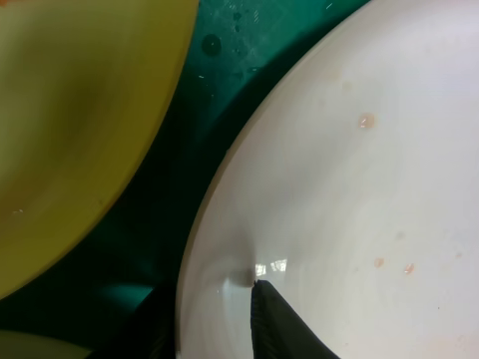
What's the planar correction from the current tool axis to the pale yellow-green plate at x=36, y=79?
(A) 4.1 cm to the right, 6.0 cm down
(B) 4.1 cm to the left, 6.0 cm up
(C) 4.1 cm to the left, 6.0 cm down
(D) 4.1 cm to the right, 6.0 cm up
Answer: B
Do I correct left or right to get aligned with the white plate at x=346, y=204?
(A) right
(B) left
Answer: A
I'd like the distance from the camera to the pale yellow-green plate at x=36, y=79.
(A) 3.9 cm
(B) 2.1 cm
(C) 7.5 cm
(D) 14.3 cm
Answer: C
tcp to the white plate at x=346, y=204 along the approach axis, how far
Answer: 1.7 cm
